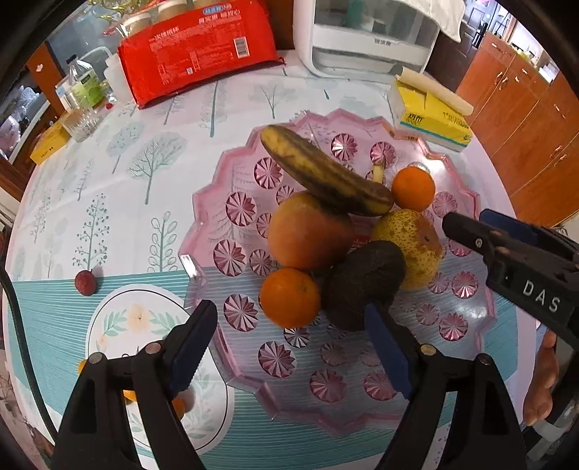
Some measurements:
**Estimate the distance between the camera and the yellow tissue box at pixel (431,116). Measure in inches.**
9.1

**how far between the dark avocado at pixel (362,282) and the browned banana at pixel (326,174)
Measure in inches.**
2.9

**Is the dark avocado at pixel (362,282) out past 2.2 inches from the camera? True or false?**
true

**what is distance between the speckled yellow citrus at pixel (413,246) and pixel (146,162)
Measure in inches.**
13.1

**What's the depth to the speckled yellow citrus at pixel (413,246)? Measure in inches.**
5.9

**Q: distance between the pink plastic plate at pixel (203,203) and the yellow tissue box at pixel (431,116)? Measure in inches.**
12.6

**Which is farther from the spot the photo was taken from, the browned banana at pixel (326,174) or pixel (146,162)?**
pixel (146,162)

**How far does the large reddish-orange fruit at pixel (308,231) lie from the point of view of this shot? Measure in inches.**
6.0

